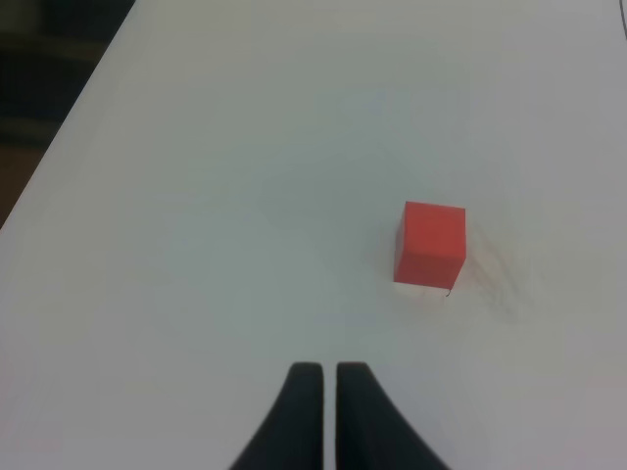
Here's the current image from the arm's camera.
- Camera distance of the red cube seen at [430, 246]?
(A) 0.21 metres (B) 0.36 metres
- (B)
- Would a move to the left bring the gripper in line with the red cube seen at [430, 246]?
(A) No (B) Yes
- (A)
